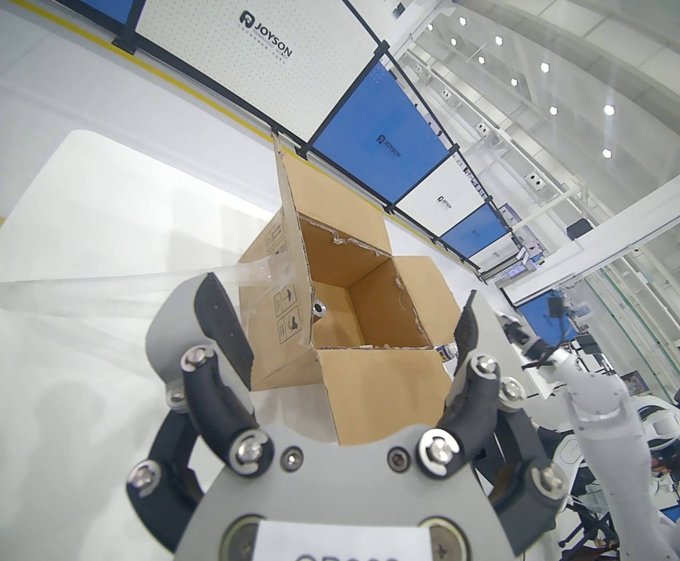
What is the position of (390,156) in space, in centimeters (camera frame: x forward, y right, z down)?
(290.4, 53.5, -143.3)

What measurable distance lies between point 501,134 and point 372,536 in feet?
23.180

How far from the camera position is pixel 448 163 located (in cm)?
315.8

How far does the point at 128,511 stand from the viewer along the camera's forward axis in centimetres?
22.1

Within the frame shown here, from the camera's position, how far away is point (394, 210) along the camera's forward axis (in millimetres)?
3608

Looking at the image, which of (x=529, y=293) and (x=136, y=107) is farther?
(x=529, y=293)

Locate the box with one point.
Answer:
(366,298)

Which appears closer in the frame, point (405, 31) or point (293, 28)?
point (293, 28)

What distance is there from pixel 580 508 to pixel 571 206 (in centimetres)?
543.3

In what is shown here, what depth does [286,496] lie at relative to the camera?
53 millimetres

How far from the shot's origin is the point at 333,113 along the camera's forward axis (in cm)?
235.3

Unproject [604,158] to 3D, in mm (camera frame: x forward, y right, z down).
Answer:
(4435, 5004, -2371)

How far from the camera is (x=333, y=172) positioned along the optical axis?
2832 mm

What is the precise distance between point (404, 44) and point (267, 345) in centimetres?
683.5

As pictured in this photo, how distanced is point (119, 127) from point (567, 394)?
81.74 inches

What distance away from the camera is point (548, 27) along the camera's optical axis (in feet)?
12.321

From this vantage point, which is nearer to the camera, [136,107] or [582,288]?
[136,107]

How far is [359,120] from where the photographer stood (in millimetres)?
2480
